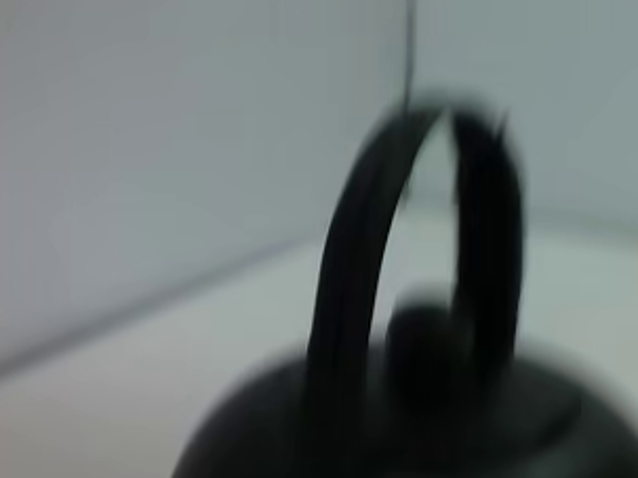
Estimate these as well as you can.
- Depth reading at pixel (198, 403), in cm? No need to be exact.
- about 48 cm
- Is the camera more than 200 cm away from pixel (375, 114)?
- no
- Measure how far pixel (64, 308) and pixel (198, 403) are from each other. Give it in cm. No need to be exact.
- about 12 cm
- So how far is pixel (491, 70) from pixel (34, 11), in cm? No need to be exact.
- about 35 cm
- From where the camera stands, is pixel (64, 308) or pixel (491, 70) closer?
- pixel (64, 308)
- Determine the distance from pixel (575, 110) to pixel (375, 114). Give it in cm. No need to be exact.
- about 12 cm
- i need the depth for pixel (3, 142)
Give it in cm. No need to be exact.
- about 53 cm
